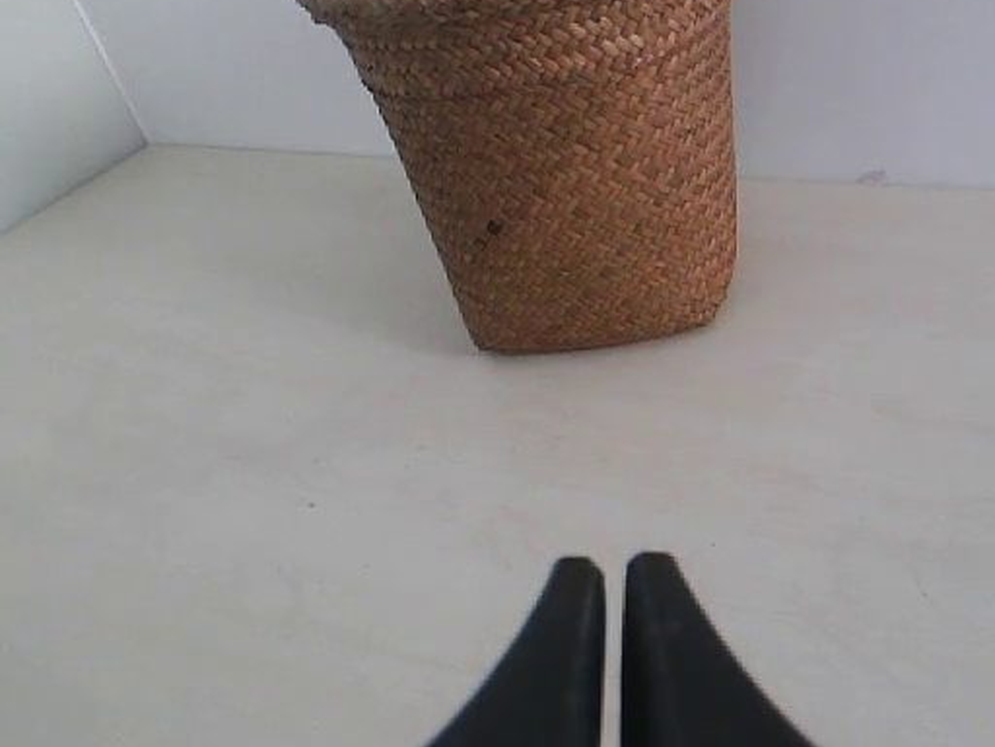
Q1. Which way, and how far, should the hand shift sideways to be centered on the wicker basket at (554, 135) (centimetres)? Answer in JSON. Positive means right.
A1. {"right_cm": -2.8}

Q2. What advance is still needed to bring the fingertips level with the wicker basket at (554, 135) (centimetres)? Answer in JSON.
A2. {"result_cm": 41.0}

